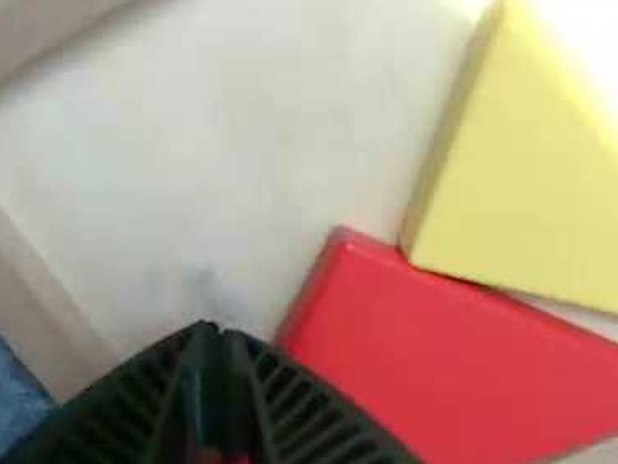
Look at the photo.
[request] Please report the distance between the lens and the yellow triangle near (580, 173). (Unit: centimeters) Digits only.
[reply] 11.0
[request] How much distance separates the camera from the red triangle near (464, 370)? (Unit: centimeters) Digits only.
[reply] 12.2
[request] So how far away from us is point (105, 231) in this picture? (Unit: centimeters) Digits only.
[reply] 11.8
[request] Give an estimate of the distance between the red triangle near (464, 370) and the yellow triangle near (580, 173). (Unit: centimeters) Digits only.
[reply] 3.6
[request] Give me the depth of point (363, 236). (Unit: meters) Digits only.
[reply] 0.119
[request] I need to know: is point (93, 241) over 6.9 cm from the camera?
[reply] yes
